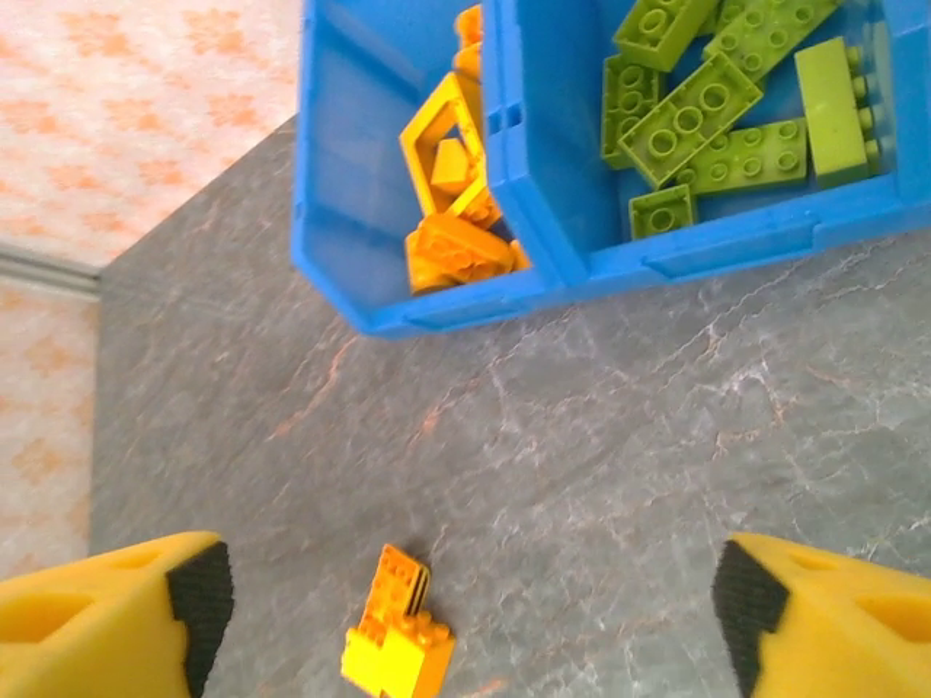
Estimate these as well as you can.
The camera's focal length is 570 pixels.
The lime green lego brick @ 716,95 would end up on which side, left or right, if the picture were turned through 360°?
Right
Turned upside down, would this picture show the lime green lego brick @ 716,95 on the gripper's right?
No
